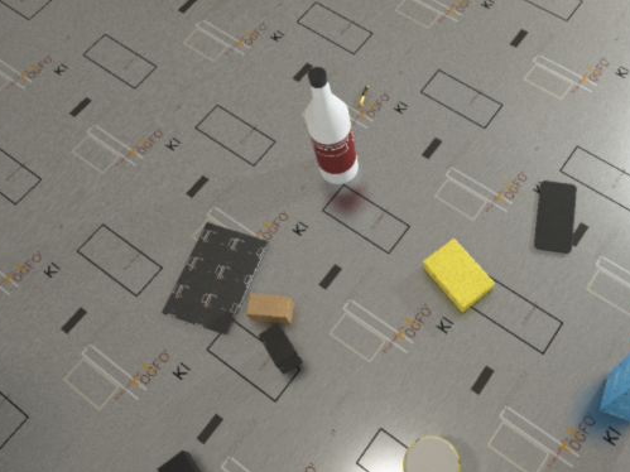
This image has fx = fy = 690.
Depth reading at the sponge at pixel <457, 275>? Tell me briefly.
The depth is 4.0 feet.
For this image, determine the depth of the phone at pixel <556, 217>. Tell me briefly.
About 4.1 feet from the camera.
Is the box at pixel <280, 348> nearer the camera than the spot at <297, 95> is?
Yes.
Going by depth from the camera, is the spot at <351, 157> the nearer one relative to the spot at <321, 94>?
No.
